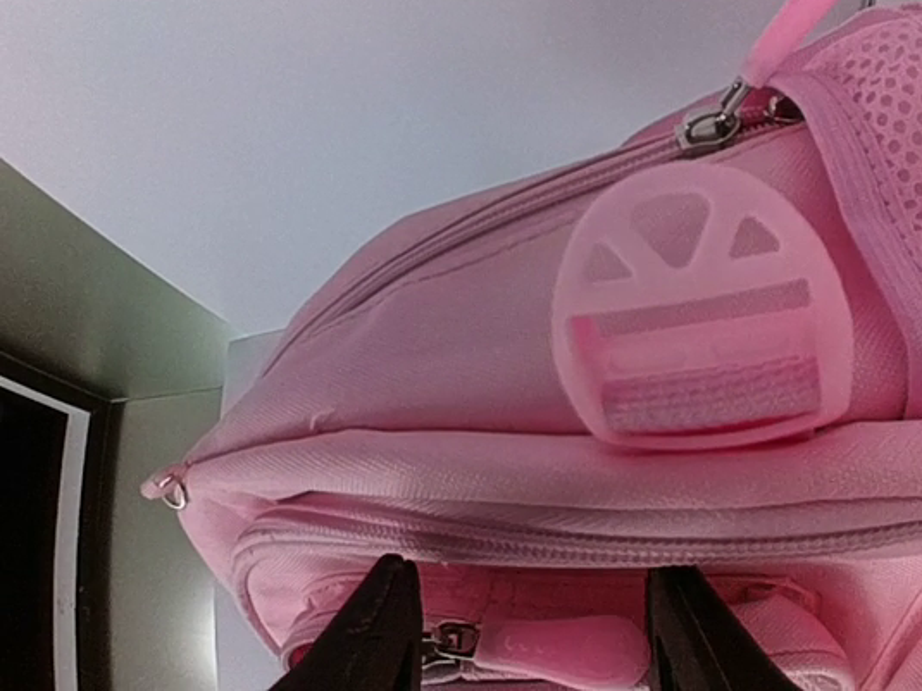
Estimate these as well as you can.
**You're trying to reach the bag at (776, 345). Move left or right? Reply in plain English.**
Horizontally, the bag at (776, 345) is offset from the gripper to the right.

